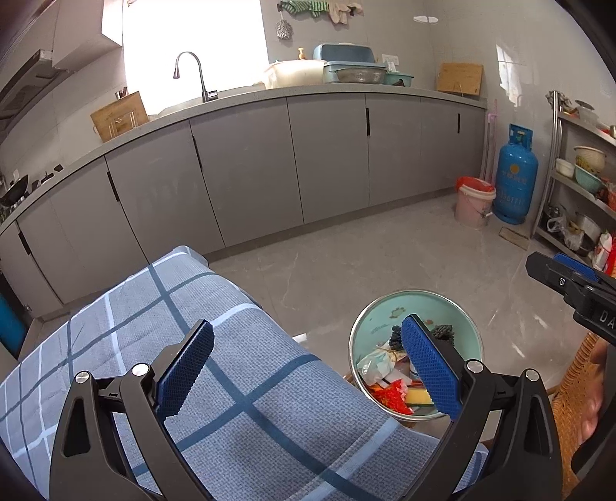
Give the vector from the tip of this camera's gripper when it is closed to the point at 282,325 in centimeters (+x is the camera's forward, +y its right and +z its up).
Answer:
(72.0, -8.4, -23.3)

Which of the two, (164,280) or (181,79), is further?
(181,79)

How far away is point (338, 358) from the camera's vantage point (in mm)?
709

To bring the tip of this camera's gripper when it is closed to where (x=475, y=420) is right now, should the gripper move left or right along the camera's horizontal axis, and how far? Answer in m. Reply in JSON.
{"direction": "right", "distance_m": 0.046}

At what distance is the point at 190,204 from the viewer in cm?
98.0

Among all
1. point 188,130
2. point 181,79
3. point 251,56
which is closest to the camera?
point 188,130

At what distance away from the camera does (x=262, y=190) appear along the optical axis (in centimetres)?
107.4

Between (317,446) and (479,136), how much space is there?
6.902 feet

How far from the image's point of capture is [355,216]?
4.420 feet

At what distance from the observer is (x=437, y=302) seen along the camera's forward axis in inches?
14.17

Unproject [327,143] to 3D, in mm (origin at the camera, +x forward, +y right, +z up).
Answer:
(1050, 107, 520)

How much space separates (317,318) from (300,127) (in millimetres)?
816

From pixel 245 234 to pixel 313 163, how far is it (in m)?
0.482

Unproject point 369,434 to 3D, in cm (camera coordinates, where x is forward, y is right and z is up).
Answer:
(14.1, 5.1, -14.2)

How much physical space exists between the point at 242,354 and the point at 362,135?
1.163 m

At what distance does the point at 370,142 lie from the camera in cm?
111.7

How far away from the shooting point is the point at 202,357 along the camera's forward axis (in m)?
0.091

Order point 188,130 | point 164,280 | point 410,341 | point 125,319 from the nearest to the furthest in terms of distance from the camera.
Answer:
point 410,341 → point 125,319 → point 164,280 → point 188,130

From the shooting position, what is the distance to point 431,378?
73 millimetres

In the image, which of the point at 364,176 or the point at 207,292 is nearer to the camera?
the point at 207,292

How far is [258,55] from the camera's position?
1.113 meters

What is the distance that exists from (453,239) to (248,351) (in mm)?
1269

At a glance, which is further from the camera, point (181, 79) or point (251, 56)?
point (251, 56)

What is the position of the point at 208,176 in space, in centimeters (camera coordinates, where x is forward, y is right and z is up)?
(94.3, -42.4, 33.3)

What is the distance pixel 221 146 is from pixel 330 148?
50.8cm

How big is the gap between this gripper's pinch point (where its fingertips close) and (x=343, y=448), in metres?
0.119

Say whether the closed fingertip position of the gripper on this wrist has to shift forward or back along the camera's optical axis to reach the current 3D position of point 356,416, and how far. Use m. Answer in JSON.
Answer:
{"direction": "forward", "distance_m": 0.026}
